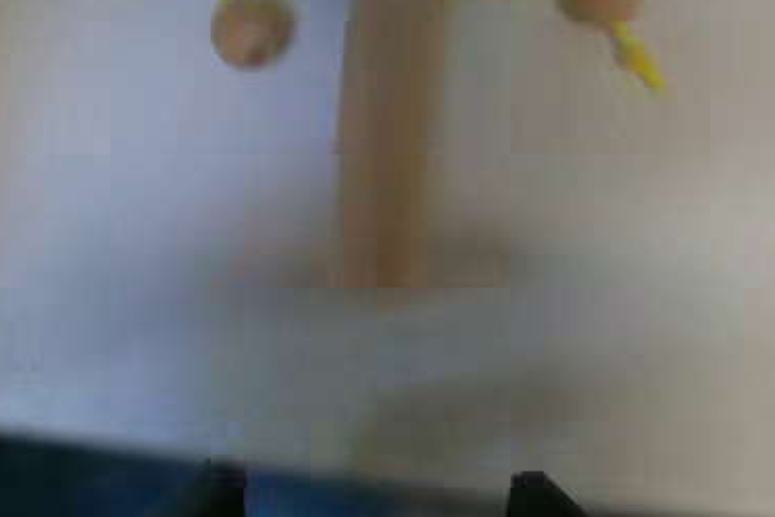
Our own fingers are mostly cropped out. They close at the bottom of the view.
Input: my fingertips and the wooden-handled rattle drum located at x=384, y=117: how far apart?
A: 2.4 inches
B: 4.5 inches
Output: A
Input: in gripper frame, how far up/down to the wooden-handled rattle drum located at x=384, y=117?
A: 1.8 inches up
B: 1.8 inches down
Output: A
